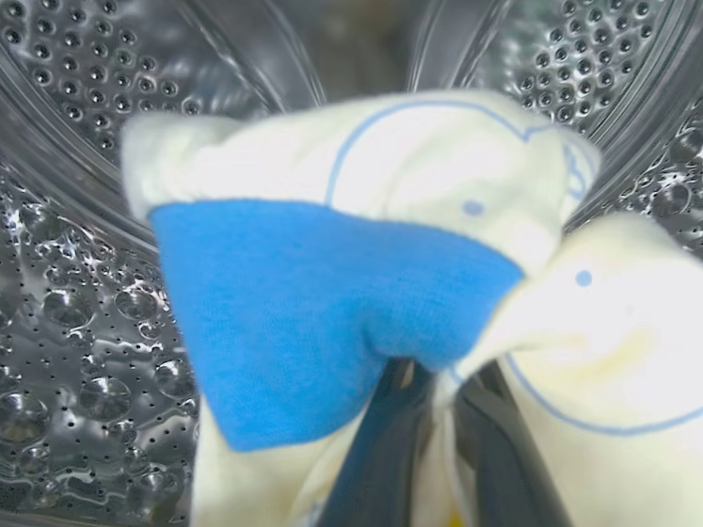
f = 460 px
I want the one farther from the camera, the spot at pixel 621,21 or the spot at pixel 47,416. -> The spot at pixel 621,21
Which object lies further away from the lens, the spot at pixel 67,69 or the spot at pixel 148,420? -> The spot at pixel 67,69
Report the depth value at the perforated steel drum at 27,312. Round it. -> 0.28 m
What is the distance between the camera and the spot at pixel 71,46? Round it. -> 0.32 m
